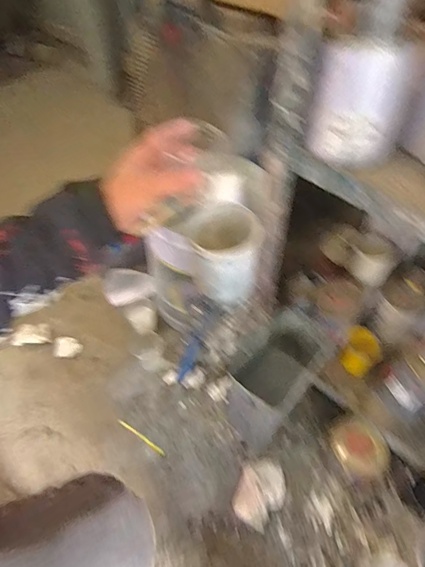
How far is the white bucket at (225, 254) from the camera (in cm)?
52.7
